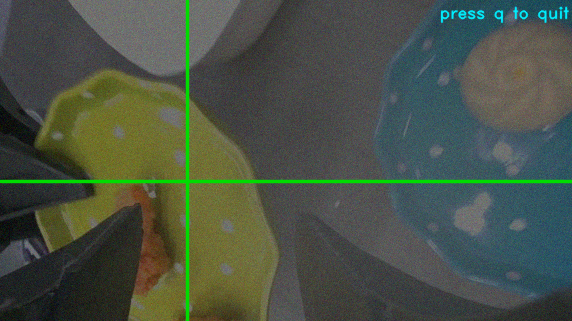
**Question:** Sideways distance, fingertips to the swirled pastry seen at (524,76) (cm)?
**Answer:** 15.6 cm to the right

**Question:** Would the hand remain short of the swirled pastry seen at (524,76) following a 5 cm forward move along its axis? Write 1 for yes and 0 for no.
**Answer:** 1

